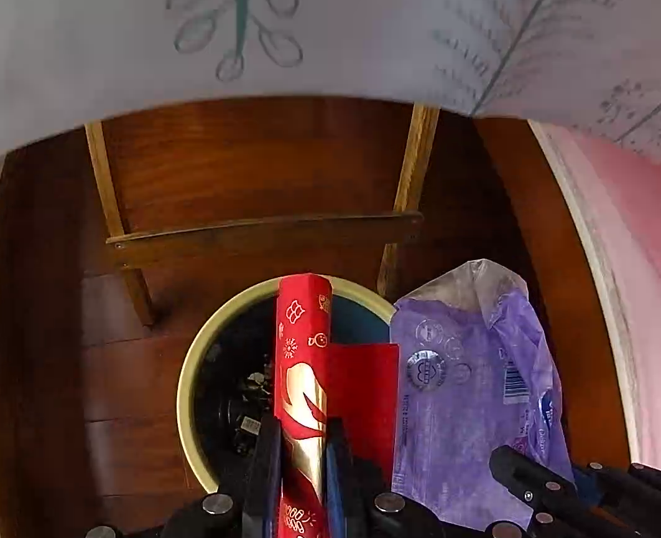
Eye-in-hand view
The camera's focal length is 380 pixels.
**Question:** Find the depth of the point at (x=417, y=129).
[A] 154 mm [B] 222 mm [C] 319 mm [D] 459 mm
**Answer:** D

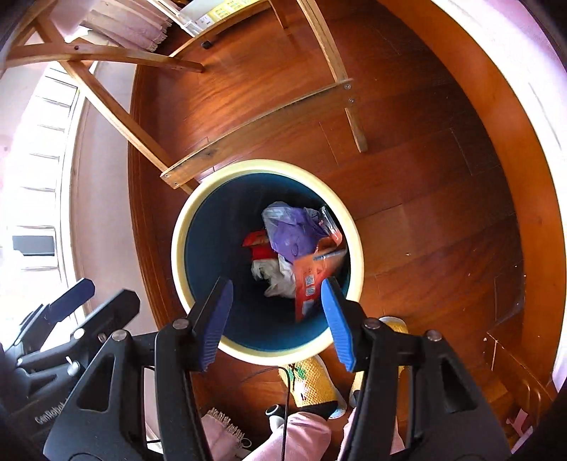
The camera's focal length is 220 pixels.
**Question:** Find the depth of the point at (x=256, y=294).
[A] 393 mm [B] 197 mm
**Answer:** A

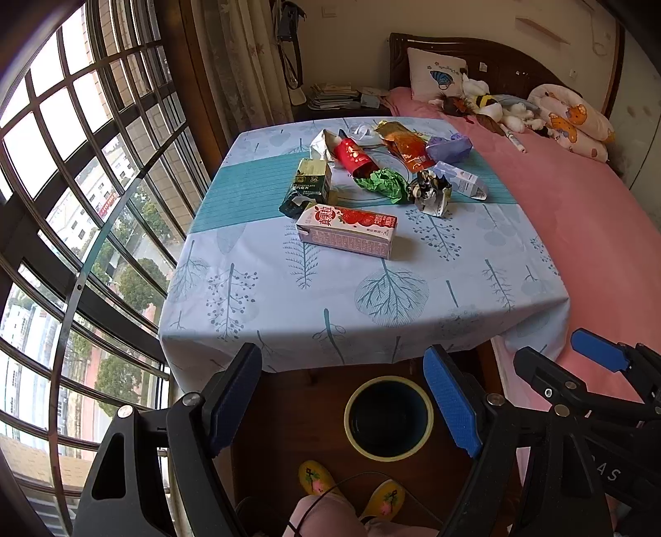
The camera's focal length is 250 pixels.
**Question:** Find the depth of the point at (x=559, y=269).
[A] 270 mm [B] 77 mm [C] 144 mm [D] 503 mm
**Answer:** D

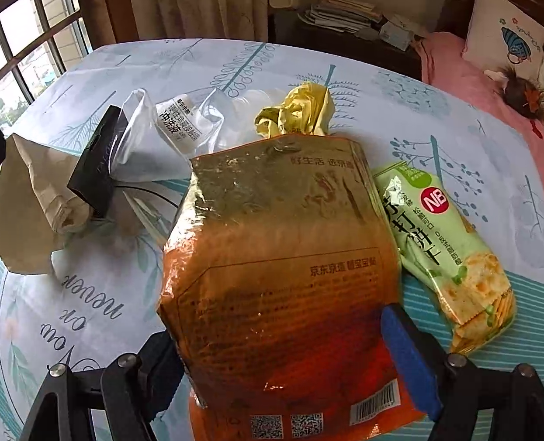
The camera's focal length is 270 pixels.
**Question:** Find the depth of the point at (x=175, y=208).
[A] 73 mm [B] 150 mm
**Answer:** B

